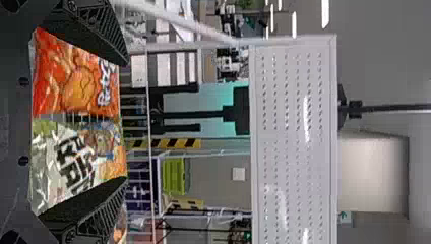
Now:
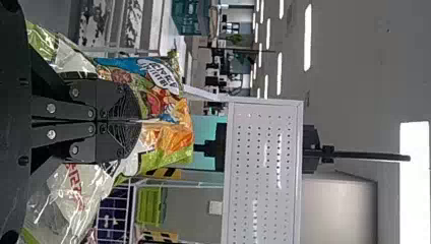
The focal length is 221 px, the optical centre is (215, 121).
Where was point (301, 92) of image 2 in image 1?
hidden
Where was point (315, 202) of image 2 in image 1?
[341, 162]
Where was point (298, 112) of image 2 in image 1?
[331, 48]
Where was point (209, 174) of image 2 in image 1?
[230, 142]
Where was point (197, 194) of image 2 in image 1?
[220, 162]
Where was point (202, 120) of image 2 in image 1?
[217, 87]
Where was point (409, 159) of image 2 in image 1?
out of view
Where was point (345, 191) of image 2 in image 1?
[372, 149]
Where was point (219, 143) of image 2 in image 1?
[239, 106]
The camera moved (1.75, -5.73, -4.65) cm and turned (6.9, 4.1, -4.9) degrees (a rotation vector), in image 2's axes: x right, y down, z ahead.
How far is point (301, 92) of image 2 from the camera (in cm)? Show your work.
In image 1: hidden, so can't triangulate
Depth ≈ 436.2 cm
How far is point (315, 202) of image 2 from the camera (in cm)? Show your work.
In image 1: (341, 162)
Lens distortion: small
Corrected for the turn = (341, 162) rotated by (-6.9, -4.1, 4.9) degrees = (319, 198)
Disparity in x = 319 - 315 = 4 px, too small to triangulate
Depth ≈ 210.8 cm
